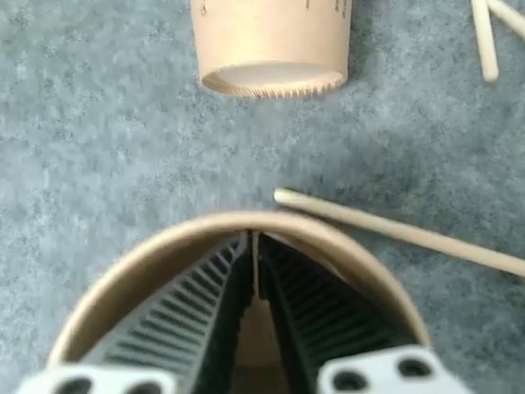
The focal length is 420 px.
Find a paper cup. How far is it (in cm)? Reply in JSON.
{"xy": [270, 20], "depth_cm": 11.7}
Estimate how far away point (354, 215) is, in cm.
15.0
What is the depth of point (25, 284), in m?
0.17
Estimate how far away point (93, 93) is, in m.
0.17
